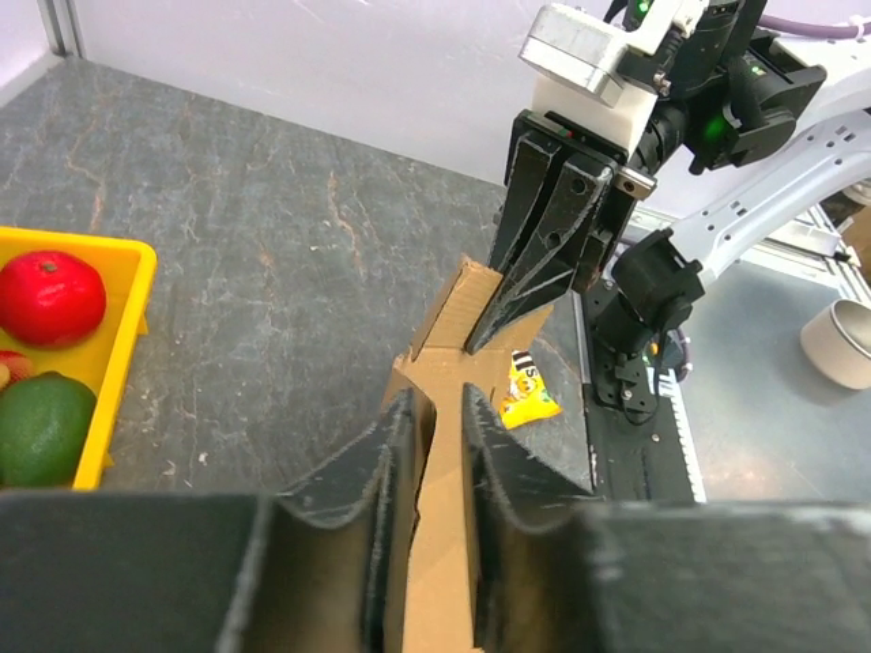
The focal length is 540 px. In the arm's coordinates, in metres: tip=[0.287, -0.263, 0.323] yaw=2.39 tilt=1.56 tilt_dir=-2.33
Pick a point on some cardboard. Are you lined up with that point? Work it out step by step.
Cardboard: pixel (433, 366)
Where the gripper would land if lowered vertically: (338, 622)
Offset right in the picture ≈ 0.024 m
Offset up in the picture ≈ 0.090 m
Picture right, in the arm's axes = (cos(yaw), sin(yaw)) = (cos(2.39), sin(2.39)) = (-0.731, 0.683)
Picture up, in the arm's axes = (-sin(yaw), cos(yaw)) = (-0.683, -0.731)
Move = offset right × picture right + offset up × picture up = 0.024 × (-0.731, 0.683) + 0.090 × (-0.683, -0.731) = (-0.079, -0.049) m
Target = tip + move = (0.287, -0.263) + (-0.079, -0.049) = (0.208, -0.312) m
Distance to move = √((-0.079)² + (-0.049)²) = 0.093 m
Lined up (within 0.02 m)? 0.093 ≥ 0.02, so no
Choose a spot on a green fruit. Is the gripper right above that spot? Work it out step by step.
Green fruit: pixel (46, 411)
Where the gripper would land if lowered vertically: (338, 622)
Offset right in the picture ≈ -0.214 m
Offset up in the picture ≈ 0.105 m
Picture right, in the arm's axes = (cos(yaw), sin(yaw)) = (cos(2.39), sin(2.39)) = (-0.731, 0.683)
Picture up, in the arm's axes = (-sin(yaw), cos(yaw)) = (-0.683, -0.731)
Move = offset right × picture right + offset up × picture up = -0.214 × (-0.731, 0.683) + 0.105 × (-0.683, -0.731) = (0.085, -0.223) m
Target = tip + move = (0.287, -0.263) + (0.085, -0.223) = (0.372, -0.486) m
Distance to move = √(0.085² + (-0.223)²) = 0.239 m
Lined up (within 0.02 m)? 0.239 ≥ 0.02, so no
